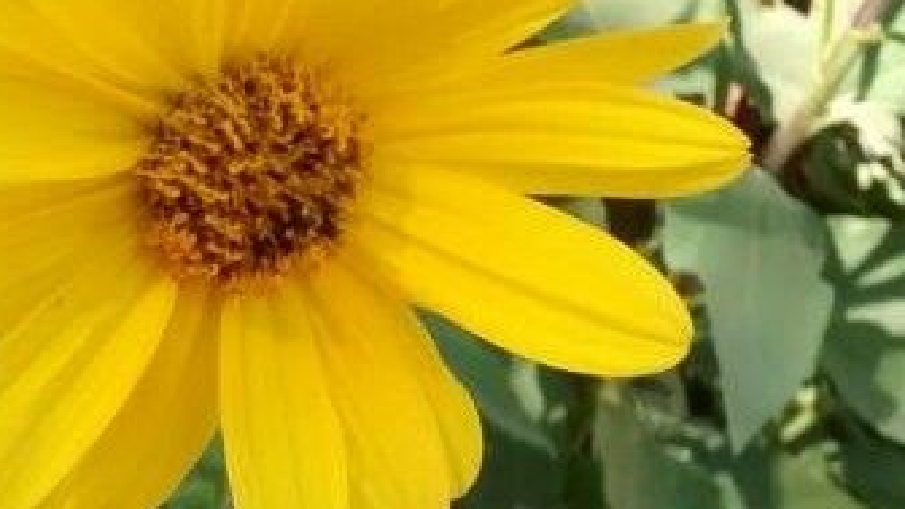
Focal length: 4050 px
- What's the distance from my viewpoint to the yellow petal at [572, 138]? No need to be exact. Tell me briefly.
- That's 13 inches.
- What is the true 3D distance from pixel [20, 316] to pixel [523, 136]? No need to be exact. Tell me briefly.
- Estimated: 2 inches.
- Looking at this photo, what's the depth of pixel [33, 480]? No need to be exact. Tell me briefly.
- It's roughly 13 inches from the lens.
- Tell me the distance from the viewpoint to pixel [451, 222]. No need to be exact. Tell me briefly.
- The camera is 14 inches from pixel [451, 222].
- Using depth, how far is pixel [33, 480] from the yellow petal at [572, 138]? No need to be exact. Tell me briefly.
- They're about 2 inches apart.
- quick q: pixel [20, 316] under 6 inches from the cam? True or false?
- False
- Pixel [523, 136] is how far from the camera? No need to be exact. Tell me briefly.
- That's 13 inches.
